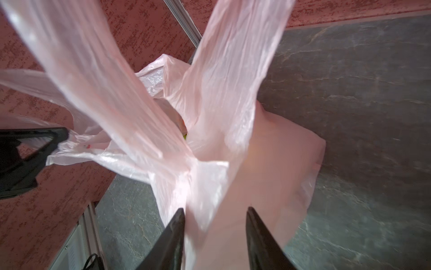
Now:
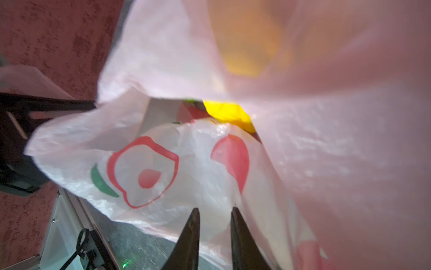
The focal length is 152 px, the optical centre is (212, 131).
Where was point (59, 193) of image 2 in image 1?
[78, 223]
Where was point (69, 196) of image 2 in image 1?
[86, 225]
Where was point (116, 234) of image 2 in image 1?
[117, 261]
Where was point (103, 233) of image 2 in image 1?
[107, 260]
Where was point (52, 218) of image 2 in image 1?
[65, 245]
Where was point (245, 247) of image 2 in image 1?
on the gripper
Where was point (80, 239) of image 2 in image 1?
[86, 264]
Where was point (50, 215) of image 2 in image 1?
[63, 243]
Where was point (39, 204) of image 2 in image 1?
[61, 229]
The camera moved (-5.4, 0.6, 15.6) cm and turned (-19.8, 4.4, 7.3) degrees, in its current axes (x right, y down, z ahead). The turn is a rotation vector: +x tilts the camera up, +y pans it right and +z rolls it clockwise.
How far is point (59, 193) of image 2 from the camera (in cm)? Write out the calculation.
Match in image 1: (78, 223)
Lens distortion: small, but non-square pixels can throw off triangulation
Depth by eye ≈ 43.1 cm
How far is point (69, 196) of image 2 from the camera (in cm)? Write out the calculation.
Match in image 1: (86, 225)
Lens distortion: small, but non-square pixels can throw off triangulation
Depth by eye ≈ 39.9 cm
